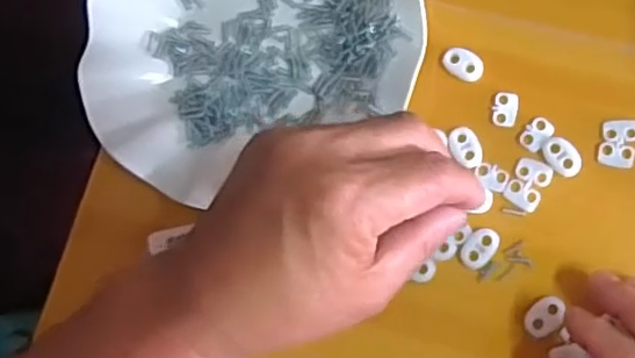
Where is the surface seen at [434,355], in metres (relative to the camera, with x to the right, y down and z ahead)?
(0.061, 0.089, 0.351)

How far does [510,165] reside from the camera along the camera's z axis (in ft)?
1.150

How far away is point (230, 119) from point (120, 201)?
79 mm

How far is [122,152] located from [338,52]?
4.93 inches

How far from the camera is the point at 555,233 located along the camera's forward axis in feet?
1.117

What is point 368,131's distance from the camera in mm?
273

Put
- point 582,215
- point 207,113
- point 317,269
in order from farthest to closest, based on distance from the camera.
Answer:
point 207,113, point 582,215, point 317,269

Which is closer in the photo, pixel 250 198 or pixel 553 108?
pixel 250 198

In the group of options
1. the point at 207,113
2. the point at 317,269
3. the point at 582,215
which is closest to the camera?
the point at 317,269

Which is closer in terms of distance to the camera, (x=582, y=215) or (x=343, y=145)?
(x=343, y=145)

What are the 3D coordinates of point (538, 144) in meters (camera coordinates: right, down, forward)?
(0.116, -0.018, 0.347)

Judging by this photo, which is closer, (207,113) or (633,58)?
(633,58)

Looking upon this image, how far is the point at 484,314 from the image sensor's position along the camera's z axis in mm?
347

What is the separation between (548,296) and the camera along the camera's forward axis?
33.6 centimetres

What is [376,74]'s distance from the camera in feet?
1.183

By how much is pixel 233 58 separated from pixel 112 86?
0.067 metres

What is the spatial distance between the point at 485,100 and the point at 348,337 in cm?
14.3

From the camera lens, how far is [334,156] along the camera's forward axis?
259 mm

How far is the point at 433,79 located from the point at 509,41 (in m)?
0.047

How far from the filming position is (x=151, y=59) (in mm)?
410

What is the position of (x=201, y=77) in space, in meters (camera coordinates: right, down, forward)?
(-0.062, -0.058, 0.405)

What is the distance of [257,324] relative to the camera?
268mm

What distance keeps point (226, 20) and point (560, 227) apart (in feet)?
0.720
